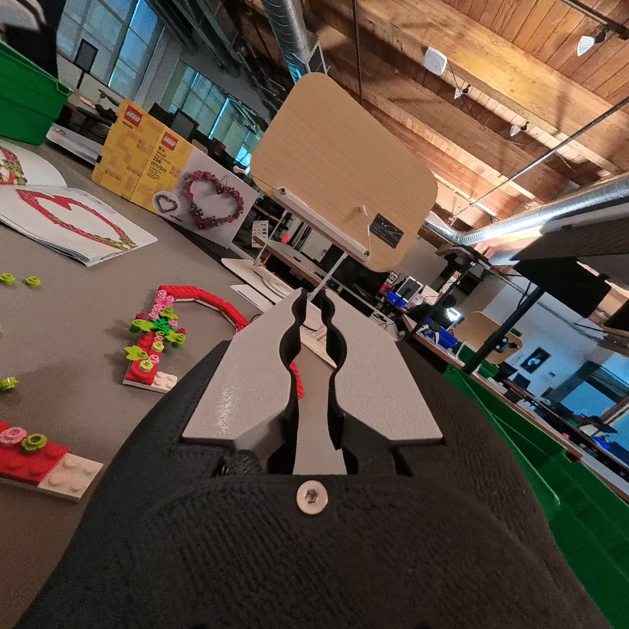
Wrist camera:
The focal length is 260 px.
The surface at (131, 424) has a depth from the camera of 15 centimeters.
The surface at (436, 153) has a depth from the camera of 497 centimeters.
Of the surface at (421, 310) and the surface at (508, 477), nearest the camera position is the surface at (508, 477).
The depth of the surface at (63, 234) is 26 centimeters.
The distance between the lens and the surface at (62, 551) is 10 centimeters.
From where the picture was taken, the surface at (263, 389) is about 8 centimeters away.
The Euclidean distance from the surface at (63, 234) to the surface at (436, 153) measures 611 centimeters.
